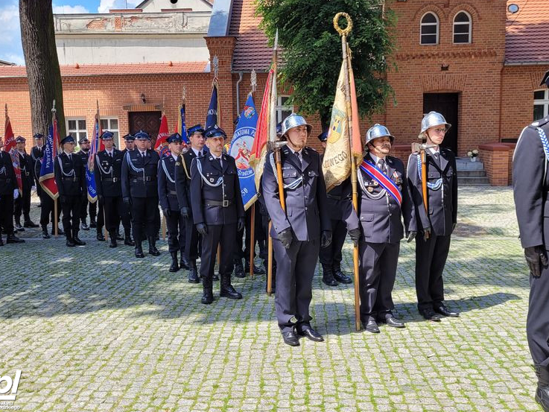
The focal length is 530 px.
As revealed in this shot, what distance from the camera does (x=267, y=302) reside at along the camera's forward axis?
5923 mm

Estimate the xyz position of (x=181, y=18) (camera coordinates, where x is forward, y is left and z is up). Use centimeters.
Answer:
(2515, 447, 897)

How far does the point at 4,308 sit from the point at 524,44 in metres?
19.4

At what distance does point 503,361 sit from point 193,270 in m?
3.93

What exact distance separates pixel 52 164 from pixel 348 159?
24.9 ft

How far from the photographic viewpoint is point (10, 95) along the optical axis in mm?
19546

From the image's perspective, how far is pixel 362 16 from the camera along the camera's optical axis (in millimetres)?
14913

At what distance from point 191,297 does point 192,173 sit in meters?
1.44

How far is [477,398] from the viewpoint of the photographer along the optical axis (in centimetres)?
362

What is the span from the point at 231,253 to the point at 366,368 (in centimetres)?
239

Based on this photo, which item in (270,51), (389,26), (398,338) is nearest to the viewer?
(398,338)

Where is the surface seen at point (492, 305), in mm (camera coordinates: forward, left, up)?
(5696, -2304, -1051)

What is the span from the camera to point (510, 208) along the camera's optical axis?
41.6 ft

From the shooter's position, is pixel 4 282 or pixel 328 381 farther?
pixel 4 282

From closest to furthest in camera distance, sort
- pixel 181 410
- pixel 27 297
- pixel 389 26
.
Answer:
1. pixel 181 410
2. pixel 27 297
3. pixel 389 26

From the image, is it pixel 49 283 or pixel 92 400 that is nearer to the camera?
pixel 92 400

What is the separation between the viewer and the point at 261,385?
3.83 meters

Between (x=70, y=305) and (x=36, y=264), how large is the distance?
7.92ft

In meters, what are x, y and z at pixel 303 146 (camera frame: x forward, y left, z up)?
(4.91, -0.27, 0.55)

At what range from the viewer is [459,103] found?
1887 centimetres

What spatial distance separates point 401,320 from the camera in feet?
17.3

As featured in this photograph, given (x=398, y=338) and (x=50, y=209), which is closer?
(x=398, y=338)

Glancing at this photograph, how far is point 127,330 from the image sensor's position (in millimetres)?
4994
